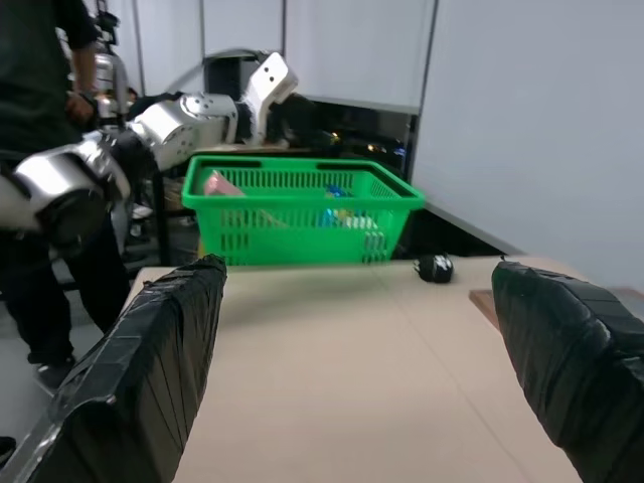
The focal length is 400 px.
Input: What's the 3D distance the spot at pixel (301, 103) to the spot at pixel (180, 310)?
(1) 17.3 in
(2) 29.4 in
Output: 1
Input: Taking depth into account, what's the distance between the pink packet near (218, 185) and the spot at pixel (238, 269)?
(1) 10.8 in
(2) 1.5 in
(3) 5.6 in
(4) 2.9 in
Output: 3
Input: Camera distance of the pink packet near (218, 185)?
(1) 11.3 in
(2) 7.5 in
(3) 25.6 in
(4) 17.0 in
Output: 3
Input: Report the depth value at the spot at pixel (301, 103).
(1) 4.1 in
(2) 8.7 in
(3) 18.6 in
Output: 3
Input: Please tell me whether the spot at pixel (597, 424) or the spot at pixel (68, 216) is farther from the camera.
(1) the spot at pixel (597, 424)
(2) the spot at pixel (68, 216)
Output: 2
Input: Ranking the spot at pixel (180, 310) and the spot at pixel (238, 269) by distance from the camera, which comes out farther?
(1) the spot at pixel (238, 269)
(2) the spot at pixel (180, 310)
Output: 1
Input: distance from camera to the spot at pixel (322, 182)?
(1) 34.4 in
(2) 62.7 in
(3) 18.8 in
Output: 1
